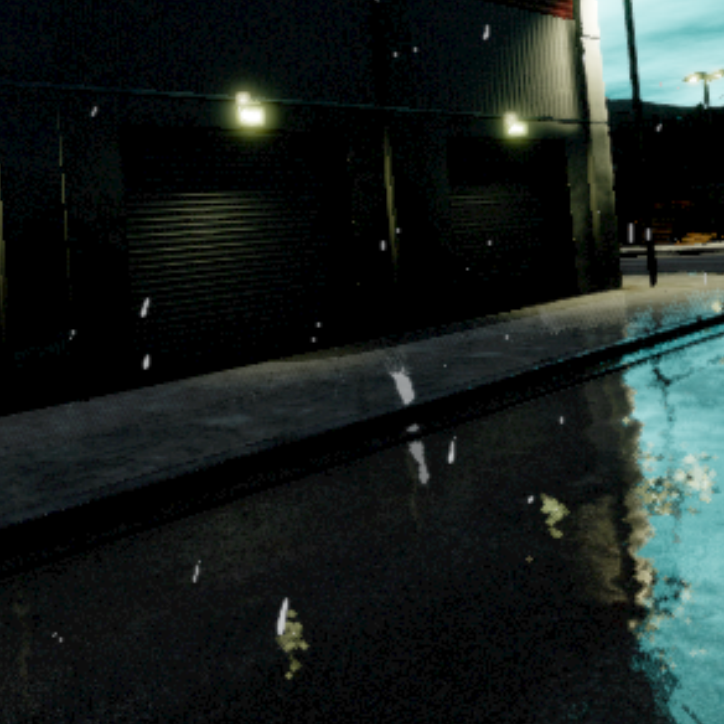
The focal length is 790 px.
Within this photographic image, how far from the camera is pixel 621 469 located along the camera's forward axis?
310 inches

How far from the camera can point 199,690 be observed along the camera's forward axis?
194 inches

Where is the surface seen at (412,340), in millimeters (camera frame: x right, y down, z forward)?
(1051, -520, 16055)

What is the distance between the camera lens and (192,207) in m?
14.4

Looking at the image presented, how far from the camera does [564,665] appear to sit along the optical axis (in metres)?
4.74

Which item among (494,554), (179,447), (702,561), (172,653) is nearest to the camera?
(172,653)

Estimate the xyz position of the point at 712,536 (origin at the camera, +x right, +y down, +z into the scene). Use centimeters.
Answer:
(263, 125, 617)

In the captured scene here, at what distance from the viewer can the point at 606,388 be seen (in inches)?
450

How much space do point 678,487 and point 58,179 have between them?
9.88 m

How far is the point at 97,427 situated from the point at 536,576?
676 cm

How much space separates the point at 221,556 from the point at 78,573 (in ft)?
3.63

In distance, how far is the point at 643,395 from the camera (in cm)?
1078

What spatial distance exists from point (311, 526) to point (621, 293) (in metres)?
16.5

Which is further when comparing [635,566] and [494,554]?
[494,554]

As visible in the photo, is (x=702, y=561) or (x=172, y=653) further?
(x=702, y=561)

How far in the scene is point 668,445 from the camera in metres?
8.50

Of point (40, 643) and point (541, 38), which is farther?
point (541, 38)

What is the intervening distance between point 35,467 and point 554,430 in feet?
18.9

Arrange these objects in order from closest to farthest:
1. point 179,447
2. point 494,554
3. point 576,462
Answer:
point 494,554 → point 576,462 → point 179,447

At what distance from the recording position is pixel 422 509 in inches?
291

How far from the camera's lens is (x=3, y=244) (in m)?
11.9

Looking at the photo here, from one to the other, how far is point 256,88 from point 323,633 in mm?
11693

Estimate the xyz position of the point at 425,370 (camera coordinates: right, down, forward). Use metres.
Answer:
(1.02, 0.05, 12.63)
